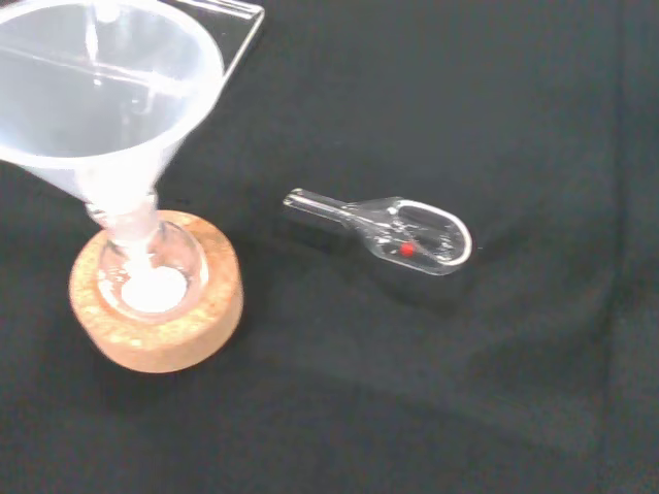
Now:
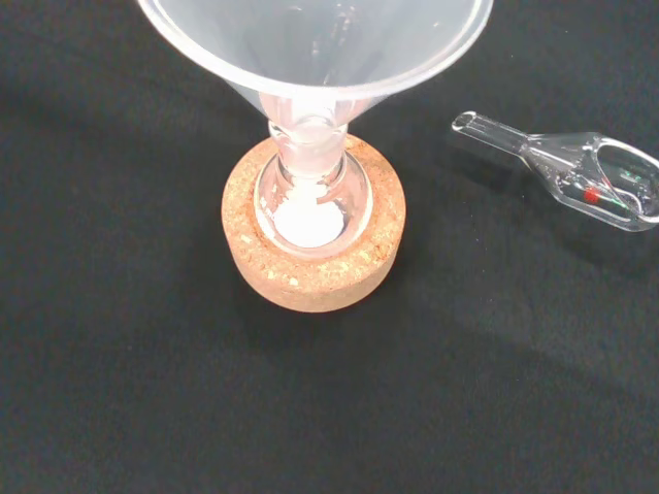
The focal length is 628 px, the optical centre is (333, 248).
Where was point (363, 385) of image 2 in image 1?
[210, 431]
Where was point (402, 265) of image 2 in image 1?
[246, 323]
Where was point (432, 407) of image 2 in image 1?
[273, 444]
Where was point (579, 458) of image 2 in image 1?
[403, 473]
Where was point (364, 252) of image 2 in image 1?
[200, 310]
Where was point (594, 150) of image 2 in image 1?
[396, 210]
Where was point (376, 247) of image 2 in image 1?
[211, 305]
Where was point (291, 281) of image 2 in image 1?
[133, 342]
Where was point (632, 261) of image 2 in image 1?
[443, 300]
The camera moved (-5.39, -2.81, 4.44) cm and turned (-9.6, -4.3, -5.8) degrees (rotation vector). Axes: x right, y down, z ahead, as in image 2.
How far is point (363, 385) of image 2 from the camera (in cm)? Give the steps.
In image 1: (210, 431)
Lens distortion: small
With the camera's turn undone = (210, 431) rotated by (9.6, 4.3, 5.8) degrees = (250, 309)
Shift in x = 250 - 363 = -113 px
Pixels from centre = 250 - 333 = -83 px
Depth = (focal length · move right - pixels from centre · move ahead) / shift = (628 · (-5.39) - (-83) · 4.44) / (-113) = (-3384.92 - (-368.52)) / (-113) = -3016.4 / (-113) = 26.7 cm
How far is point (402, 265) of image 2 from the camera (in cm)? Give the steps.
In image 1: (246, 323)
Lens distortion: small
With the camera's turn undone = (246, 323) rotated by (9.6, 4.3, 5.8) degrees = (292, 211)
Shift in x = 292 - 402 = -110 px
Pixels from centre = 292 - 333 = -41 px
Depth = (focal length · move right - pixels from centre · move ahead) / shift = (628 · (-5.39) - (-41) · 4.44) / (-110) = (-3384.92 - (-182.04)) / (-110) = -3202.88 / (-110) = 29.1 cm
